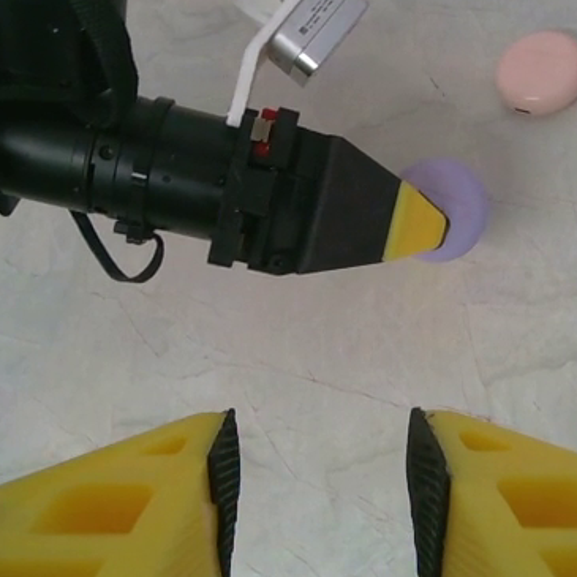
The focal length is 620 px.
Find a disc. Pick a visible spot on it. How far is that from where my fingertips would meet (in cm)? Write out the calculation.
Where the fingertips would meet: pixel (321, 443), depth ≈ 9.3 cm
Disc: pixel (459, 207), depth ≈ 29.0 cm
Forward = object depth − fingertip depth = 29.0 − 9.3 = 19.7 cm
Right of the fingertips ≈ 6.7 cm
Down from the fingertips ≈ -3.6 cm
Total distance = √(forward² + right² + down²) = √(19.7² + 6.7² + (-3.6)²) = 21.1 cm
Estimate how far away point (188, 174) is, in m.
0.248
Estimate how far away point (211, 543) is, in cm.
7.5
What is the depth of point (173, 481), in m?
0.068
